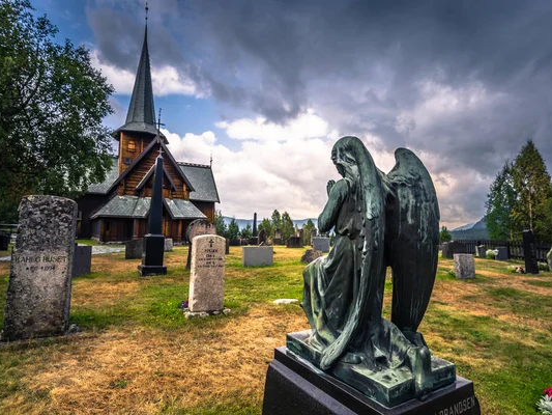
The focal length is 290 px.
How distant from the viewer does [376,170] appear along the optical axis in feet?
6.86

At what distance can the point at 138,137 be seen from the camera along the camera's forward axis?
3069 centimetres

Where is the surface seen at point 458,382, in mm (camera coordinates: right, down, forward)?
(1287, 1234, 2044)

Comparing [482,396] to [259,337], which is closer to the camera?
[482,396]

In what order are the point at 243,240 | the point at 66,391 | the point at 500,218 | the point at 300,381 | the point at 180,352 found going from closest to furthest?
the point at 300,381, the point at 66,391, the point at 180,352, the point at 243,240, the point at 500,218

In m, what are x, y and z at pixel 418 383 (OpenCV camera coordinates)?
(0.89, 1.09, 1.79)

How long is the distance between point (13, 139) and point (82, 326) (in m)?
12.2

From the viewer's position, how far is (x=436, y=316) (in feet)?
19.8

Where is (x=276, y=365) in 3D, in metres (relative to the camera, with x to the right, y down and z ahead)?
(0.00, 1.40, 2.55)

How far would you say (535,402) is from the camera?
3086 millimetres

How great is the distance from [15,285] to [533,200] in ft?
117

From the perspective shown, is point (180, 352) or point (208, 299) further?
point (208, 299)

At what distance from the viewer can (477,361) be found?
4.02 meters

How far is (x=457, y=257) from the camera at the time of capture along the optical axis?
1085 cm

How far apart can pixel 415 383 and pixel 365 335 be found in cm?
42

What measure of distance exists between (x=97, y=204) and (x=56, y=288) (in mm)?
28836

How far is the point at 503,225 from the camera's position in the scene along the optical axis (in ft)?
112

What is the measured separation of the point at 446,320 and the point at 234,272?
756cm

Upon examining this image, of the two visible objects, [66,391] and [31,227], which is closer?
[66,391]

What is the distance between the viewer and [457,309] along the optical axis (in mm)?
6690

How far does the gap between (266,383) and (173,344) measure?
2336mm

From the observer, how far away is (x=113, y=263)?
42.6 feet

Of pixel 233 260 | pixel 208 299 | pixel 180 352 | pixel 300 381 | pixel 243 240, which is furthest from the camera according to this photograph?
pixel 243 240
